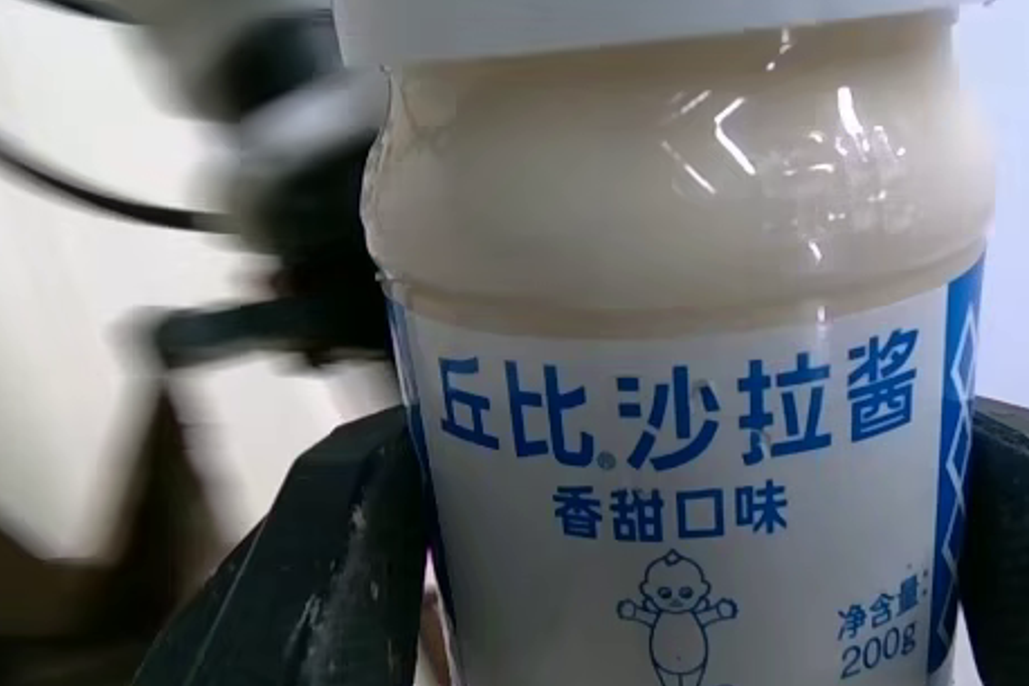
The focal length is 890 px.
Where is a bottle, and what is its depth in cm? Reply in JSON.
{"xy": [677, 205], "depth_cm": 6.1}
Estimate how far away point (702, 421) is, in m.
0.065
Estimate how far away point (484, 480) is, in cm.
7.4
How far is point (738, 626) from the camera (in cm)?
7.2
